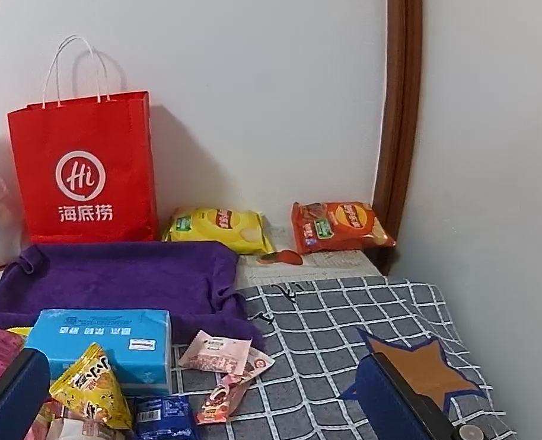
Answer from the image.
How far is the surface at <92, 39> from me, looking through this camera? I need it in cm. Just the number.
52.3
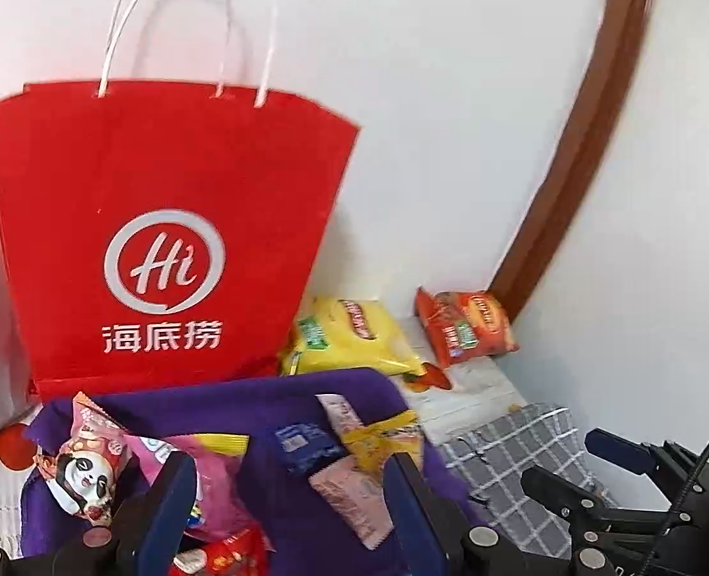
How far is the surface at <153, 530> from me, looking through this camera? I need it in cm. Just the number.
6.4
